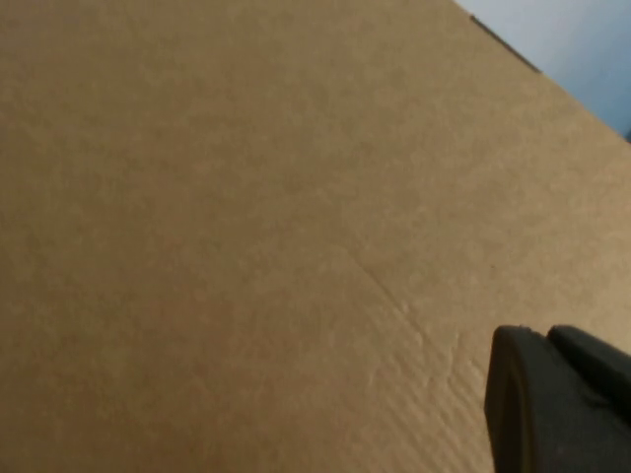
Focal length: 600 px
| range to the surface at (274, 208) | 7.4in |
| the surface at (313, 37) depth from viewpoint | 10.0in |
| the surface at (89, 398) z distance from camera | 5.5in |
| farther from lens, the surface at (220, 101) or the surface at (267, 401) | the surface at (220, 101) |
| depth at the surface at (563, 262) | 8.1in |
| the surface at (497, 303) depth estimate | 7.4in |
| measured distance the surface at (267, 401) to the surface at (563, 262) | 4.6in |
